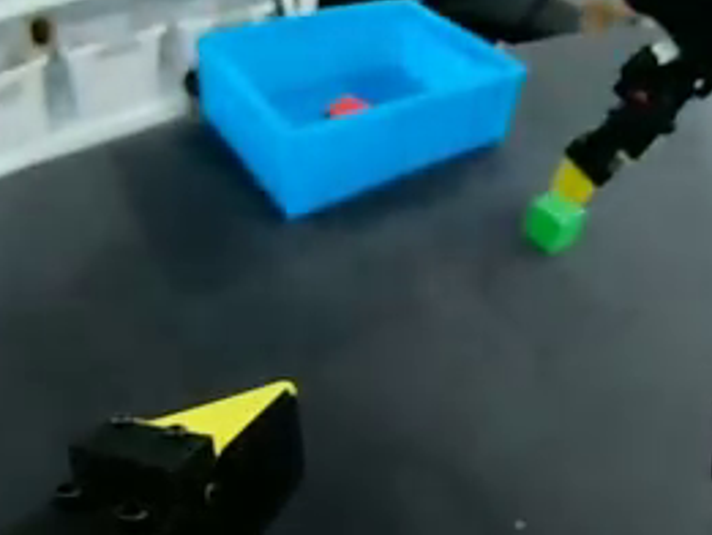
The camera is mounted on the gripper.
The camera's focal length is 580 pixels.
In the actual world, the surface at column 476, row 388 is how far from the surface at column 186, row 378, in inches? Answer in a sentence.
The surface at column 476, row 388 and the surface at column 186, row 378 sit about 6.2 inches from each other.
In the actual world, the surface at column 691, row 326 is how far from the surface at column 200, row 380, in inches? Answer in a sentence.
The surface at column 691, row 326 and the surface at column 200, row 380 sit about 12.4 inches from each other.
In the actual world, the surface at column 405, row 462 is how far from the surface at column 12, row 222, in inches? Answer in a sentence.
The surface at column 405, row 462 and the surface at column 12, row 222 sit about 12.2 inches from each other.
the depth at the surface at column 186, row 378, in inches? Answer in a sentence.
Seen from the camera, the surface at column 186, row 378 lies at a depth of 11.9 inches.
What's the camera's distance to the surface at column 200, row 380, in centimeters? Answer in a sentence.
The distance from the camera to the surface at column 200, row 380 is 30.3 centimeters.
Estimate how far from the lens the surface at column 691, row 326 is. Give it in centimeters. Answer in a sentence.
The z-distance from the camera to the surface at column 691, row 326 is 34.7 centimeters.
